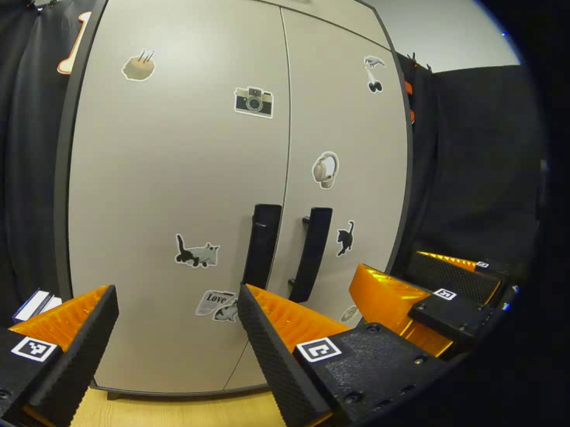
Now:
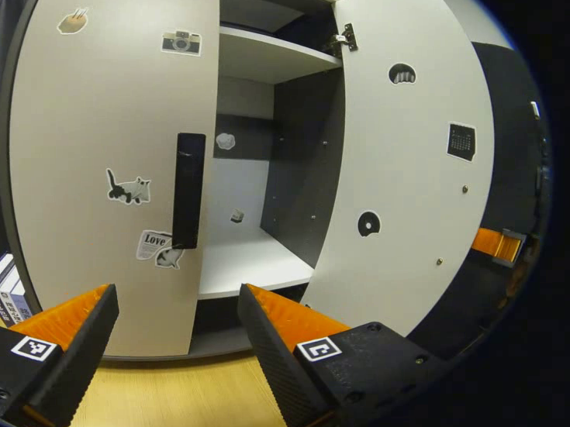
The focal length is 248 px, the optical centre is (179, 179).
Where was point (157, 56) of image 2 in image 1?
[231, 115]
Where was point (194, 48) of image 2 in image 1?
[266, 109]
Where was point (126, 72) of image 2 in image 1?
[200, 131]
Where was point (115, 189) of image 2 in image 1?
[183, 253]
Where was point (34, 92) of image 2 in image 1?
[97, 145]
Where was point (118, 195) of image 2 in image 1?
[185, 259]
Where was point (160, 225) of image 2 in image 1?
[223, 286]
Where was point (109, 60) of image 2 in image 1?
[181, 117]
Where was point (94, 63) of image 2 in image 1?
[165, 118]
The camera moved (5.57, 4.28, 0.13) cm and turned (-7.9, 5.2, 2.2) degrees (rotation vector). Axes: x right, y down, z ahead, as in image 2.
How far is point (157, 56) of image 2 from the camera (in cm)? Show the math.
Match in image 1: (231, 115)
Lens distortion: too large to triangulate
Depth ≈ 25.5 cm
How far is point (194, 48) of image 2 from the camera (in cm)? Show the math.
Match in image 1: (266, 109)
Lens distortion: too large to triangulate
Depth ≈ 25.9 cm
